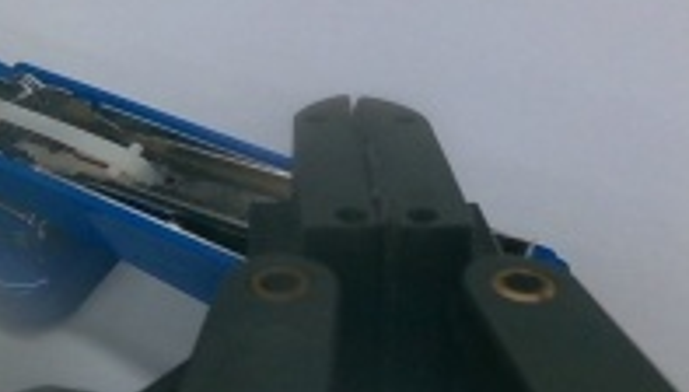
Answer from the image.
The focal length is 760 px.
Q: Camera distance of the spot at pixel (89, 225)?
A: The camera depth at the spot at pixel (89, 225) is 13.3 centimetres.
Q: Using depth, how far is the spot at pixel (134, 383) from the spot at pixel (466, 8)?
A: Straight-line distance, the spot at pixel (134, 383) to the spot at pixel (466, 8): 14.8 centimetres.
Q: which is deeper the spot at pixel (389, 341) or the spot at pixel (134, 383)
A: Of the spot at pixel (389, 341) and the spot at pixel (134, 383), the one with the larger depth is the spot at pixel (134, 383).
Q: Tell me how far into the scene the spot at pixel (603, 299) sits, measured from the camera.
A: From the viewpoint of this photo, the spot at pixel (603, 299) is 16.5 centimetres away.
Q: How far apart are the spot at pixel (603, 299) and the spot at pixel (89, 225) in real space, point to point?
A: The straight-line distance between the spot at pixel (603, 299) and the spot at pixel (89, 225) is 10.5 centimetres.
Q: Would you say the spot at pixel (337, 204) lies more than 20 centimetres from where the camera is? Reply YES or NO.
A: NO
Q: The spot at pixel (466, 8) further away than the spot at pixel (396, 330)? Reply YES or NO.
A: YES
